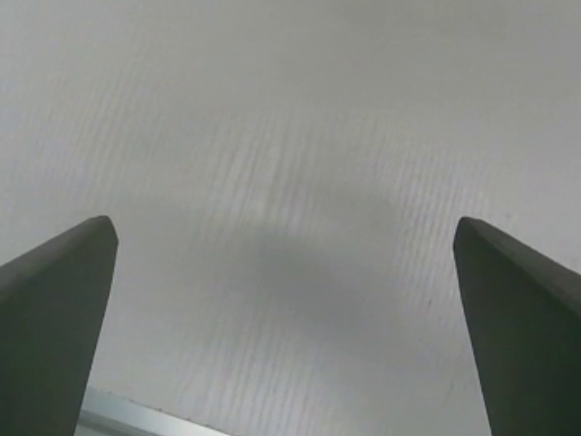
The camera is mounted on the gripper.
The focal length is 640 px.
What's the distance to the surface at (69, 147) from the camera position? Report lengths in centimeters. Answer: 31.3 centimeters.
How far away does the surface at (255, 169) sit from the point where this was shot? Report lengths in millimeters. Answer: 307 millimeters.
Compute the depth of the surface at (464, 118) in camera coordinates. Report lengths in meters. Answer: 0.300 meters.
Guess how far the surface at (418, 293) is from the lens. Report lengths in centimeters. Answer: 30.2 centimeters.
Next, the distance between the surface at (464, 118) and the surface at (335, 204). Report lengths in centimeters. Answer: 7.4 centimeters.
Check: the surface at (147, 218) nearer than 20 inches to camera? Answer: Yes.
